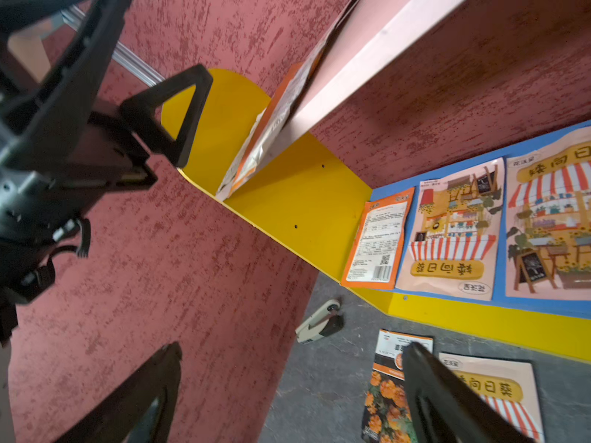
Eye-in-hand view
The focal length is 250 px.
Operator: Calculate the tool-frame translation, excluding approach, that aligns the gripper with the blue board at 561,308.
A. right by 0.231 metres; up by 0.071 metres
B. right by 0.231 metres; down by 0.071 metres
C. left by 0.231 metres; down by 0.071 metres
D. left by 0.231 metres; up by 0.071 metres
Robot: B
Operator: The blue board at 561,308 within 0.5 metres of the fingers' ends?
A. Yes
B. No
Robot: A
